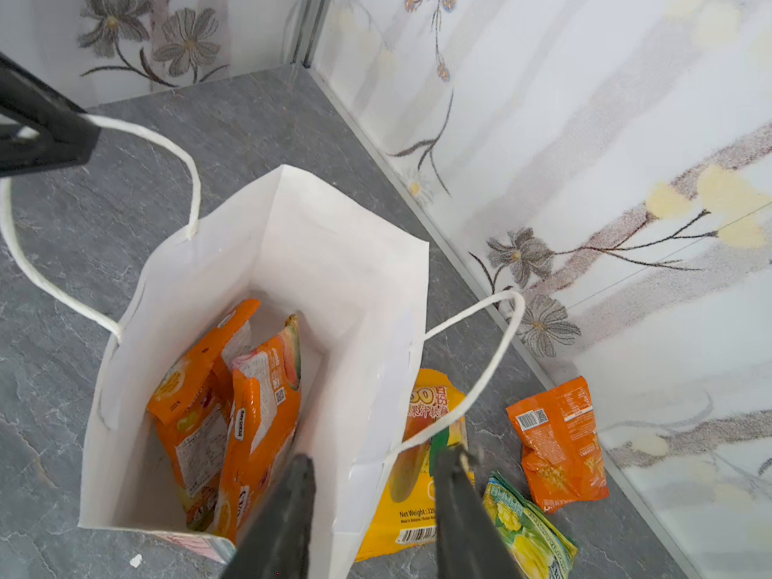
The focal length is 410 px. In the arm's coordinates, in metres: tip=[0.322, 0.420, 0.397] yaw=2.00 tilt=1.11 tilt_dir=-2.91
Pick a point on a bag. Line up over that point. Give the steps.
Bag: at (291, 247)
Where the gripper would land: (223, 532)
Gap right in the picture ≈ -0.002 m
Gap up in the picture ≈ 0.162 m
Picture right, in the arm's axes = (cos(yaw), sin(yaw)) = (cos(2.00), sin(2.00)) = (-0.416, 0.909)
Picture up, in the arm's axes = (-sin(yaw), cos(yaw)) = (-0.909, -0.416)
Move = gap right × picture right + gap up × picture up = -0.002 × (-0.416, 0.909) + 0.162 × (-0.909, -0.416) = (-0.146, -0.069) m
Goal = tip + move = (0.322, 0.420) + (-0.146, -0.069) = (0.176, 0.351) m
Length of the move = √((-0.146)² + (-0.069)²) = 0.161 m
Lined up before moving (within 0.02 m)? 0.161 ≥ 0.02, so no
